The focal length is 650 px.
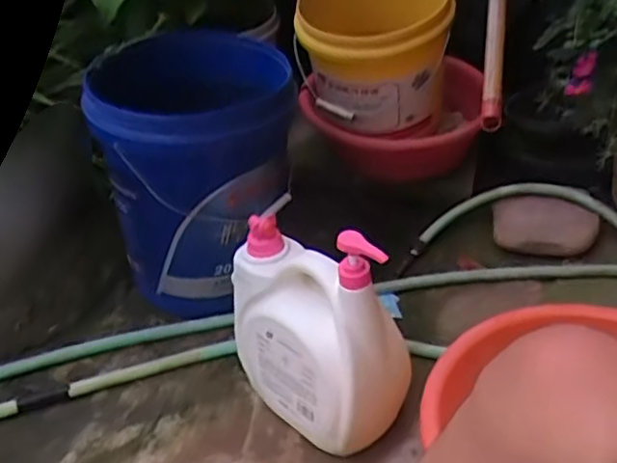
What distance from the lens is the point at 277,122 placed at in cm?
96.3

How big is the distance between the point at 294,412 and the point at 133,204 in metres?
0.39

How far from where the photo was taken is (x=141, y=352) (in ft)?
3.39

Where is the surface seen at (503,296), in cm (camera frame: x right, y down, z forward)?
(31.9, 10.6, 106.2)

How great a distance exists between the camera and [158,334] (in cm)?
103.7

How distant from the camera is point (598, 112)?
1040 mm

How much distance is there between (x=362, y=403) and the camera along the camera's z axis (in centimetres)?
78.0

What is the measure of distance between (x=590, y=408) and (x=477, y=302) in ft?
2.54

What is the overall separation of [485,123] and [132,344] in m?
0.65

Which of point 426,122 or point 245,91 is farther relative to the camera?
point 426,122

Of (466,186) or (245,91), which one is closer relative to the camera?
(245,91)

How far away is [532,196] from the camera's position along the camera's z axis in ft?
3.71

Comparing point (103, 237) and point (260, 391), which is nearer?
point (260, 391)

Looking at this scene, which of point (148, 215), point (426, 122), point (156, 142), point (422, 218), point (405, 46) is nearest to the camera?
point (156, 142)

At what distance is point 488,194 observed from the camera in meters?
1.15

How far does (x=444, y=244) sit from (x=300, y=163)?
0.35m

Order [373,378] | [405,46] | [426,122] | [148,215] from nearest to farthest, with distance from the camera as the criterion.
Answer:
[373,378] < [148,215] < [405,46] < [426,122]

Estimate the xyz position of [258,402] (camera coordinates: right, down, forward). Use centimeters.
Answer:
(-7.1, 24.6, 93.5)

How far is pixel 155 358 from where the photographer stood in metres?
1.03

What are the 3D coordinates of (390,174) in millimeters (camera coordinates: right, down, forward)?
(154, -107, 1212)

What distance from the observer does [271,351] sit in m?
0.84

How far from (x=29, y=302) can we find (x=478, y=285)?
2.435 ft

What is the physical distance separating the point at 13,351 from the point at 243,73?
1.883 ft
